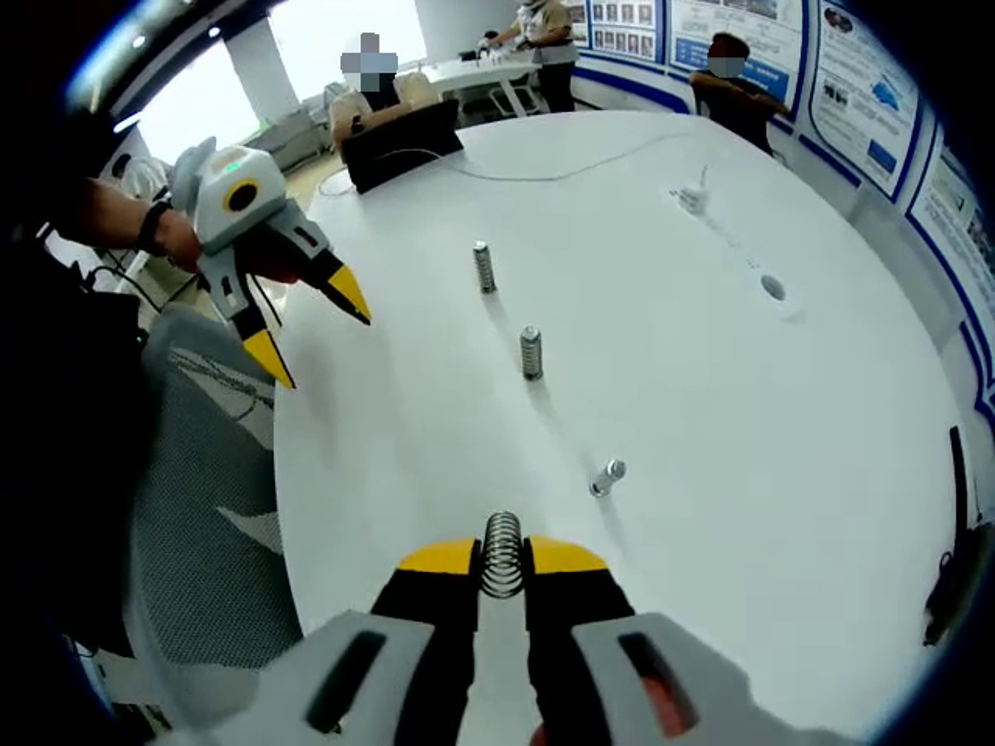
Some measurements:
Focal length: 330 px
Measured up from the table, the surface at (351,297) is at 9.1 cm.
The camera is 23.8 cm above the table.
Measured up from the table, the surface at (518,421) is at 0.0 cm.
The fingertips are 9.9 cm off the table.
